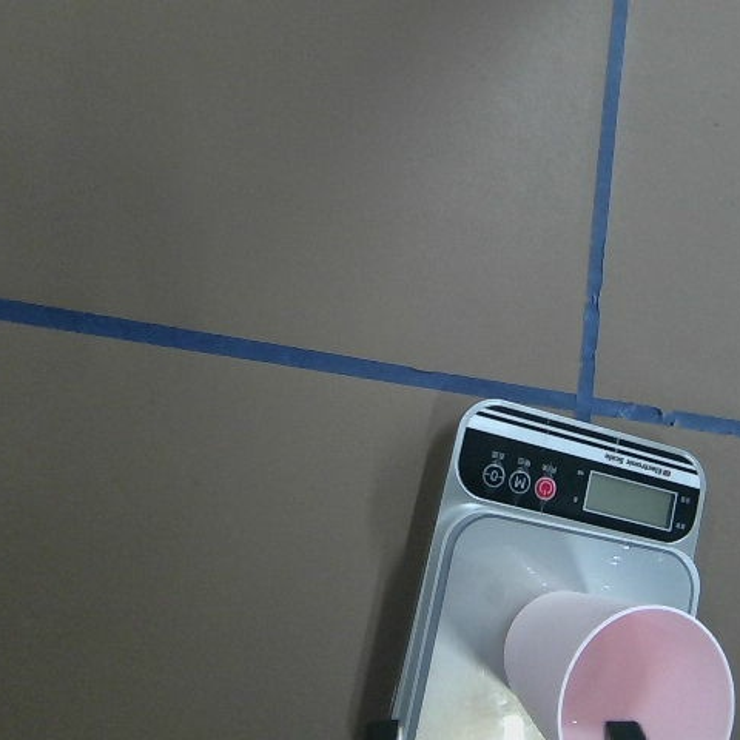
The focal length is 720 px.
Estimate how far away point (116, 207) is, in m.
0.35
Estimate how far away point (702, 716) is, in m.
0.30
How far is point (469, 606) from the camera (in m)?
0.34
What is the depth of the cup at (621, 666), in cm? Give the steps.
Real size: about 9.9 cm
Edge pixels: (504, 666), (728, 666)
Apparent size = 728 - 504 = 224 px
Distance = focal length * real size / apparent size = 720 * 9.9 / 224 = 31.8 cm
